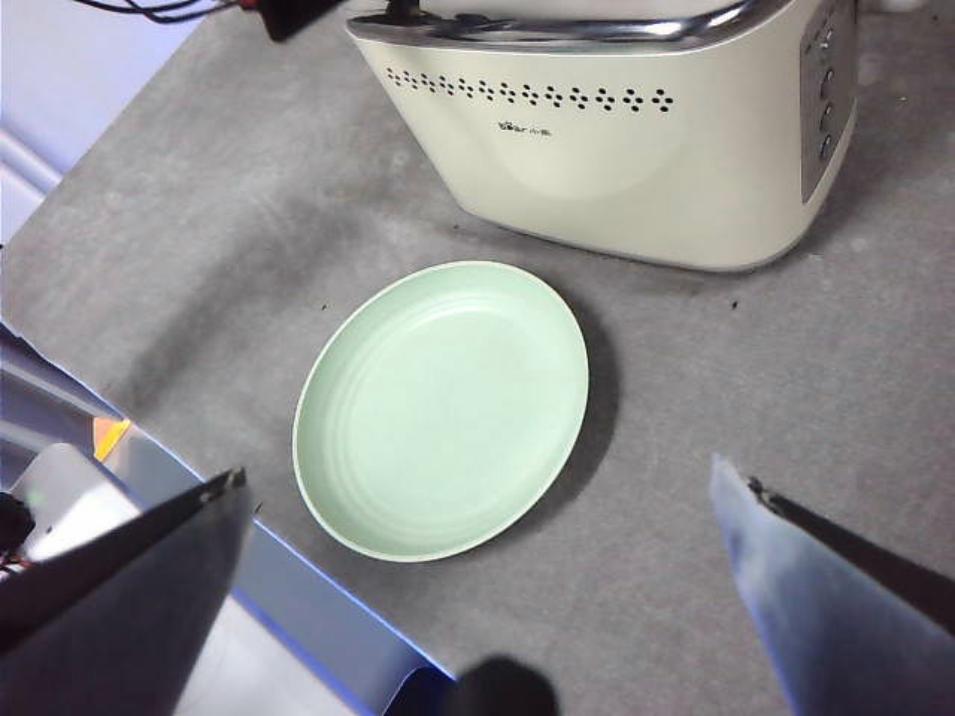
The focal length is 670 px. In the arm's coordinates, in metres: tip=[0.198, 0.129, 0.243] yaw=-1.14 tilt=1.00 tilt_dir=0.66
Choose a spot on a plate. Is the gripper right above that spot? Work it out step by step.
Plate: at (321, 375)
Going straight down, the gripper lands at: (650, 673)
Error right in the picture ≈ -0.193 m
Error up in the picture ≈ 0.189 m
Picture right, in the arm's axes = (cos(yaw), sin(yaw)) = (cos(-1.14), sin(-1.14)) = (0.418, -0.909)
Picture up, in the arm's axes = (-sin(yaw), cos(yaw)) = (0.909, 0.418)
Move = error right · picture right + error up · picture up = -0.193 · (0.418, -0.909) + 0.189 · (0.909, 0.418) = (0.091, 0.254) m
New position = tip + move = (0.198, 0.129) + (0.091, 0.254) = (0.289, 0.383) m
Distance to move = √(0.091² + 0.254²) = 0.270 m
Lined up (within 0.02 m)? 0.270 ≥ 0.02, so no
